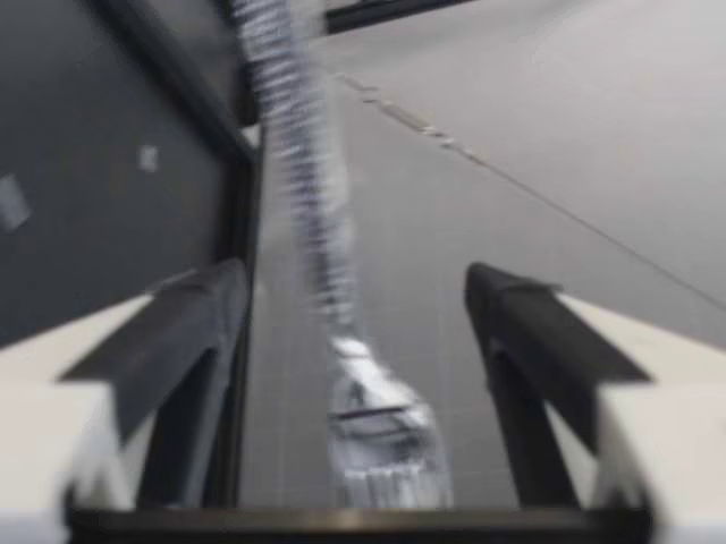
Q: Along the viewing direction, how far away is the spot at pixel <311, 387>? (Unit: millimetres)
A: 665mm
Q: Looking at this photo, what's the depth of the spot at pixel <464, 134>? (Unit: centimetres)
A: 75.9cm
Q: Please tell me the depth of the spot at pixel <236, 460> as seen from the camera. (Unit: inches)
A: 24.7in
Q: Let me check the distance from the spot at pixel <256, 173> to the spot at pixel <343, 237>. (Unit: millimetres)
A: 123mm
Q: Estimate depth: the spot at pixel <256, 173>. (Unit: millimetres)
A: 775mm
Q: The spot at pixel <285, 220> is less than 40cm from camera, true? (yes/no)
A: no
